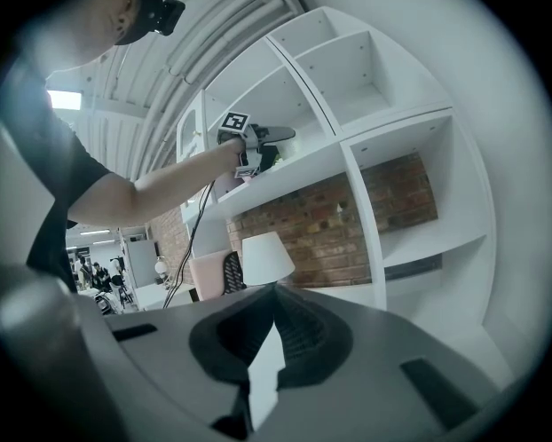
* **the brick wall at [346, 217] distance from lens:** 0.508 meters
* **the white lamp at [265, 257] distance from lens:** 0.455 meters
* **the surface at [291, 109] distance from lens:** 0.454 meters
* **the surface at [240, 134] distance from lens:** 0.275 meters
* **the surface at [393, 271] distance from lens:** 0.399 meters
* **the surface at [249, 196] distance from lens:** 0.462 meters
